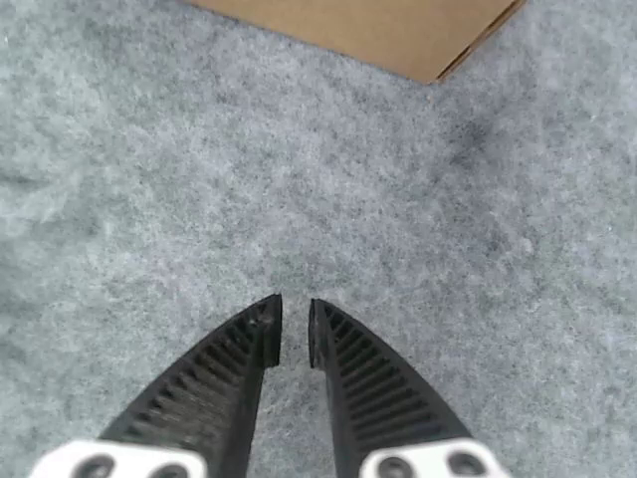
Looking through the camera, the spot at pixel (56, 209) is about 176 mm away.
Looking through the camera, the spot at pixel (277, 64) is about 206 mm away.
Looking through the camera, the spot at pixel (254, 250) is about 197 mm away.
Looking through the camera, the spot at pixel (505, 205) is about 225 mm away.
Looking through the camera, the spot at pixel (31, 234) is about 171 mm away.
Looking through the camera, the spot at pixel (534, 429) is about 219 mm away.
